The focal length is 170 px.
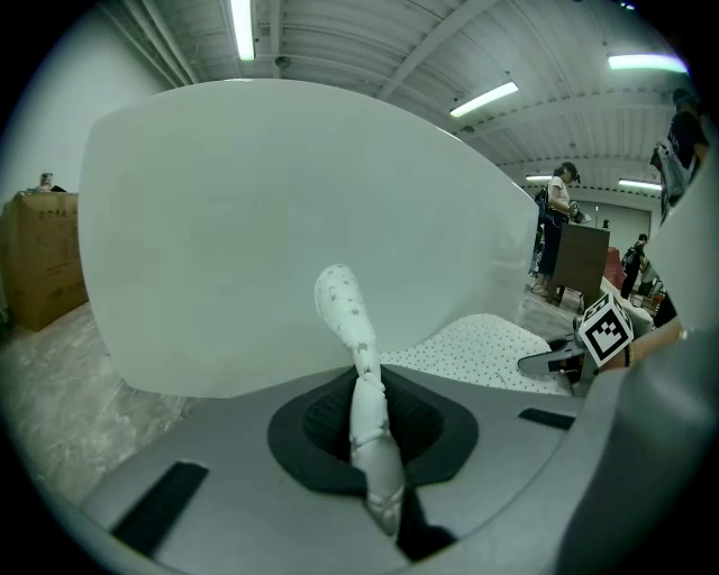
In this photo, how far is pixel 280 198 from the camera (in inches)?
8.28

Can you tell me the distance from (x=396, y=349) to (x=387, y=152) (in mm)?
400

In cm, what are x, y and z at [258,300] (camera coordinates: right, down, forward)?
(-16.3, 2.5, 24.3)

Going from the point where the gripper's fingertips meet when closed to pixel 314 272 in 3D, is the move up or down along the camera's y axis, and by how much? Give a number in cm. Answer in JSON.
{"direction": "up", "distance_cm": 7.3}

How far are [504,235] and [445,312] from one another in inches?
12.37

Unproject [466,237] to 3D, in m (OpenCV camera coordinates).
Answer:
(0.245, -0.112, 0.356)

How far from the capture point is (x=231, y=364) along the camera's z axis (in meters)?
0.254

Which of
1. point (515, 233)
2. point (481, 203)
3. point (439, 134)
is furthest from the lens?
point (515, 233)

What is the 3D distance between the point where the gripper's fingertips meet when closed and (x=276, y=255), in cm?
20.7

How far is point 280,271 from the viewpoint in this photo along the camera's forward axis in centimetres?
24.2

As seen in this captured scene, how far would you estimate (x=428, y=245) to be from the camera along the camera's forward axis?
1.057 ft

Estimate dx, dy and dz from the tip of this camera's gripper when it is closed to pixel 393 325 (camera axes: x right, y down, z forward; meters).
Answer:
(0.059, 0.033, 0.244)

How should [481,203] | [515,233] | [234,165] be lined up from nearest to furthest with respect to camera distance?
[234,165]
[481,203]
[515,233]

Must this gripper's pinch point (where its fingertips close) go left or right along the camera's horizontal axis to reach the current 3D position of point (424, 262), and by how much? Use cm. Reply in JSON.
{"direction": "right", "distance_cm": 11.7}

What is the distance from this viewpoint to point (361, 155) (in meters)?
0.227

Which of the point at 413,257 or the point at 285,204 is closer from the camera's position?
the point at 285,204

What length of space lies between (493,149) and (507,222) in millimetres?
4610

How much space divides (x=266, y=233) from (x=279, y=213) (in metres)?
0.033

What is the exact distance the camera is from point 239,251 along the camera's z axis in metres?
0.212

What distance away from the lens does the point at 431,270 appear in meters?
0.345

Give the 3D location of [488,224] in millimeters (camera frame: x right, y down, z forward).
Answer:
(330, -160, 373)

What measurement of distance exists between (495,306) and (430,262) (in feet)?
1.302

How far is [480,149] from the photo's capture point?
2.937m

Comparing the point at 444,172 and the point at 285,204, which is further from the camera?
the point at 444,172

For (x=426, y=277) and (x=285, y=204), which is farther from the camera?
(x=426, y=277)

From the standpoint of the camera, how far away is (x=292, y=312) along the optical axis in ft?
0.881

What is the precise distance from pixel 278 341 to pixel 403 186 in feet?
1.151
